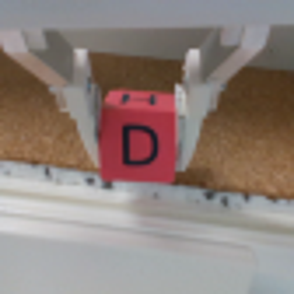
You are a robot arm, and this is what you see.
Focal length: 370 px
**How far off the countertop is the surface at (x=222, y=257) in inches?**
Its height is 0.0 inches.

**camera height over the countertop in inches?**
The camera is at 5.0 inches.

